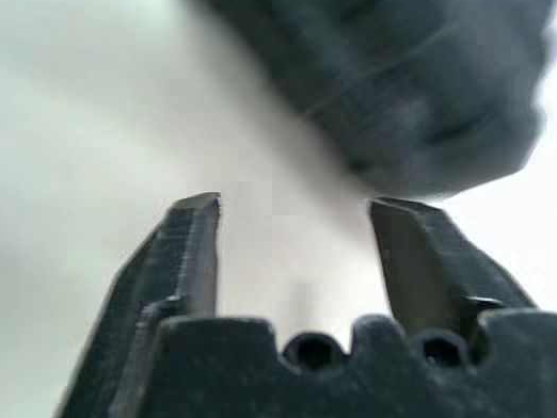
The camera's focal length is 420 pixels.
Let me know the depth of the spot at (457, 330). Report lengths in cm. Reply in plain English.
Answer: Roughly 6.7cm from the viewpoint.
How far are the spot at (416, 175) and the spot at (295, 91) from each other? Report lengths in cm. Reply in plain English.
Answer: Estimated: 5.5cm.
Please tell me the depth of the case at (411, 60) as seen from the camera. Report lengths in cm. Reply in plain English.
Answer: 13.6cm.
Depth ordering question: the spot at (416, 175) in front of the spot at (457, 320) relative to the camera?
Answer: No.
